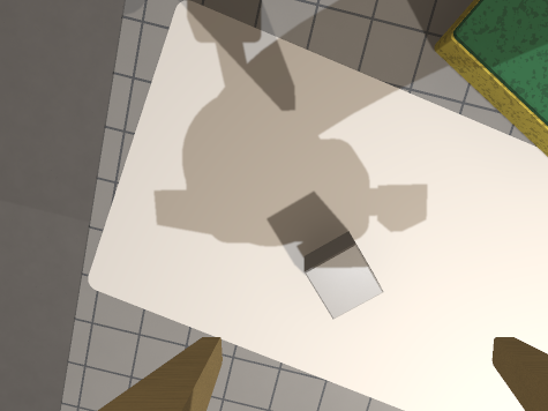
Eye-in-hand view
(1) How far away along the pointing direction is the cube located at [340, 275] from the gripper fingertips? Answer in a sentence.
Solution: Projected onto the approach axis, the distance from the fingertips to the cube located at [340, 275] comes to 8 cm.
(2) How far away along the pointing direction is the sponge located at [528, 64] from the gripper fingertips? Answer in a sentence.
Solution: Projected onto the approach axis, the distance from the fingertips to the sponge located at [528, 64] comes to 8 cm.
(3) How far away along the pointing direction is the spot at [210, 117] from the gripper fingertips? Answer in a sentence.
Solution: Projected onto the approach axis, the distance from the fingertips to the spot at [210, 117] comes to 12 cm.
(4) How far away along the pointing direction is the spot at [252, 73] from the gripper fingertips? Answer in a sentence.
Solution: Projected onto the approach axis, the distance from the fingertips to the spot at [252, 73] comes to 12 cm.
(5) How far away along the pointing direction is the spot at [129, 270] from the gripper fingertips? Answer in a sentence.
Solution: Projected onto the approach axis, the distance from the fingertips to the spot at [129, 270] comes to 11 cm.
